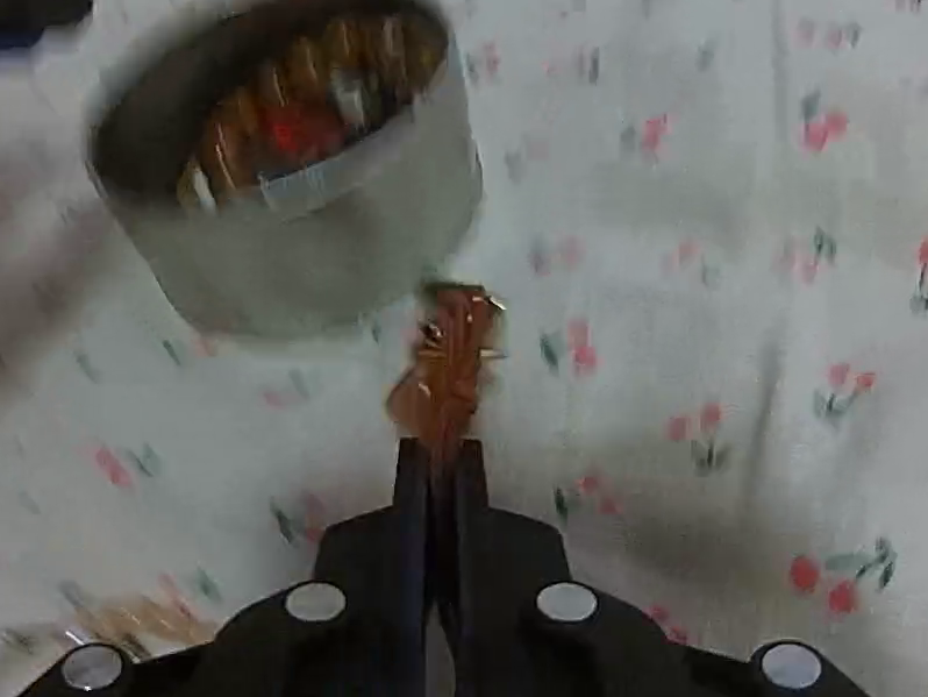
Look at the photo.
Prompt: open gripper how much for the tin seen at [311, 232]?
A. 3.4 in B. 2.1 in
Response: A

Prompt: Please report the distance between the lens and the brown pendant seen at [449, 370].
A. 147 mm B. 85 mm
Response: A

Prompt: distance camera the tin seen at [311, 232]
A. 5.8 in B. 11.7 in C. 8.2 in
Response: A

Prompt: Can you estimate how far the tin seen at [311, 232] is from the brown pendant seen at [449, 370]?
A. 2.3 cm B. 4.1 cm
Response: B

